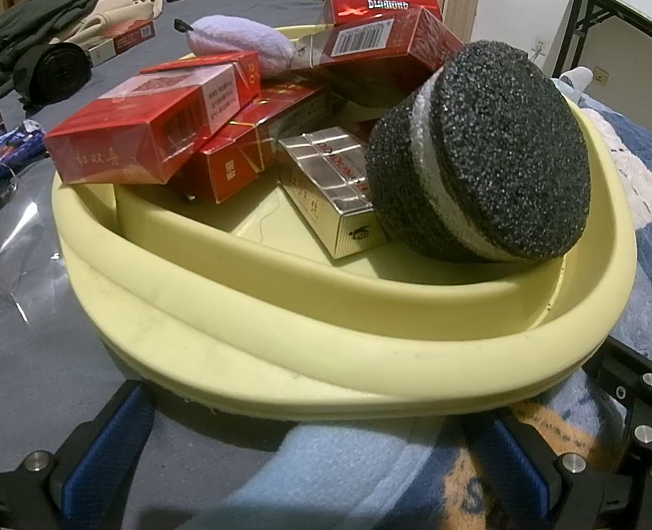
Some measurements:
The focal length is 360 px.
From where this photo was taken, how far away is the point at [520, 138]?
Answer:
Around 0.08 metres.
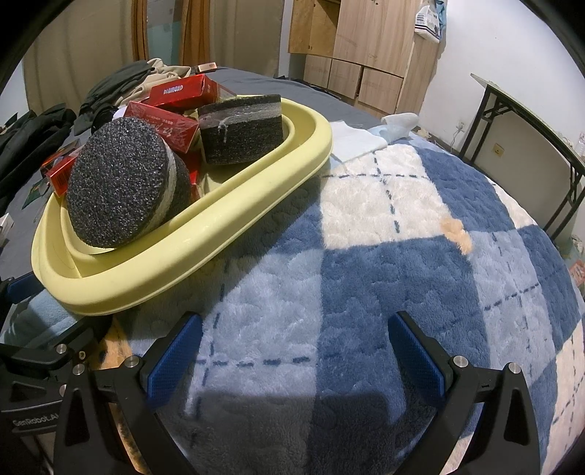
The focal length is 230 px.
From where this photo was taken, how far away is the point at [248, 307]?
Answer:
Around 0.11 metres.
